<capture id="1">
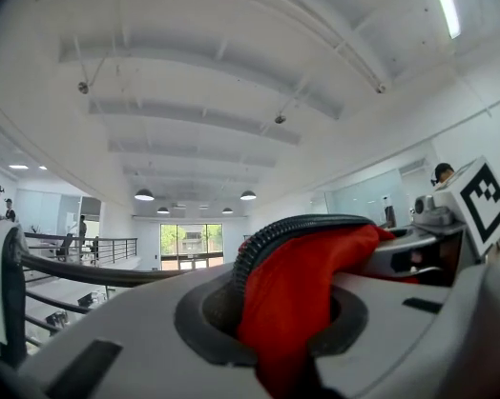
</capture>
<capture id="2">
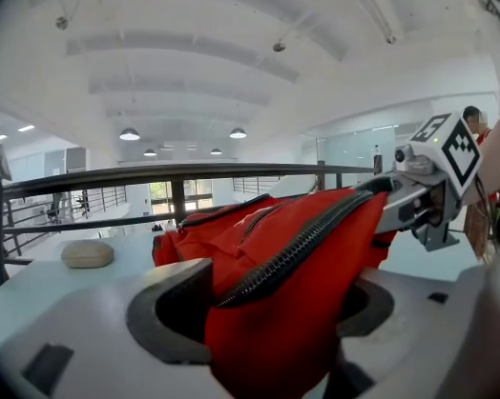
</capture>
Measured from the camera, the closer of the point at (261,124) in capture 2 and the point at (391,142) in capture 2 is the point at (391,142) in capture 2.
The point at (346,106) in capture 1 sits 2.6 m from the camera.
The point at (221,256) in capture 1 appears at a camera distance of 8.0 m.
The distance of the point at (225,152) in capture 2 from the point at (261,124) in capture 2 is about 2.9 m.
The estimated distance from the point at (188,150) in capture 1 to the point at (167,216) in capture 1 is 4.1 m.
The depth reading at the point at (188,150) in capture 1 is 4.3 m.
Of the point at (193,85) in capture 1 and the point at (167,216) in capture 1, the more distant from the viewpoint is the point at (167,216) in capture 1.
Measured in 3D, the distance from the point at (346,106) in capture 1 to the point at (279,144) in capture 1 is 2.3 m.
